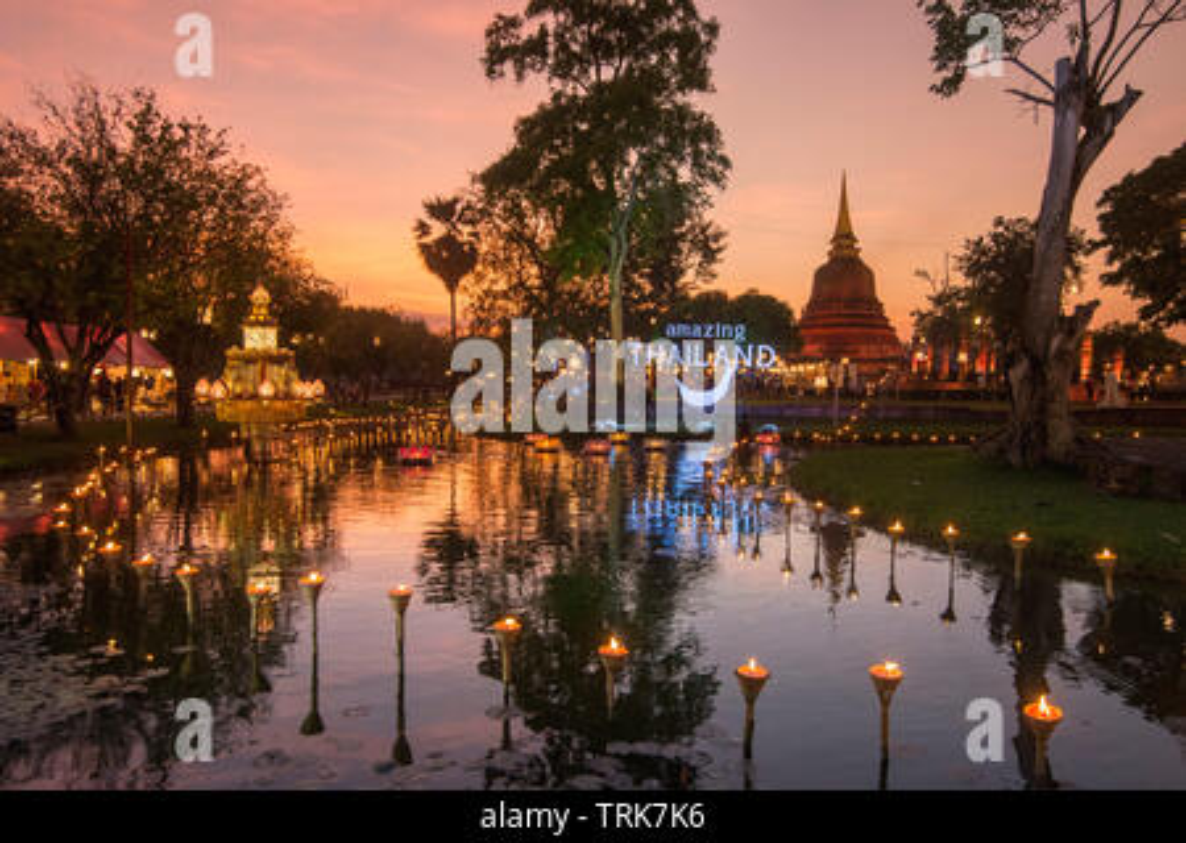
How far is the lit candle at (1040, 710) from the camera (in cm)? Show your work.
Opposite edges: (1029, 701), (1056, 724)
Actual size ≈ 24.9 cm
Apparent size = √((1056 − 1029)² + (724 − 701)²) = 35 px
Focal length ≈ 870 px
Depth = focal length × actual size ÷ apparent size = 870 × 24.9 ÷ 35 = 618.9 cm
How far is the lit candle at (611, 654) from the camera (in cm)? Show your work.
Opposite edges: (613, 635), (613, 674)
Actual size ≈ 33.2 cm
Apparent size = 674 − 635 = 39 px
Depth = focal length × actual size ÷ apparent size = 870 × 33.2 ÷ 39 = 740.6 cm
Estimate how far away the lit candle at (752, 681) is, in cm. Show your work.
Opposite edges: (766, 667), (743, 694)
Actual size ≈ 28.0 cm
Apparent size = √((766 − 743)² + (694 − 667)²) = 35 px
Depth = focal length × actual size ÷ apparent size = 870 × 28.0 ÷ 35 = 696.0 cm
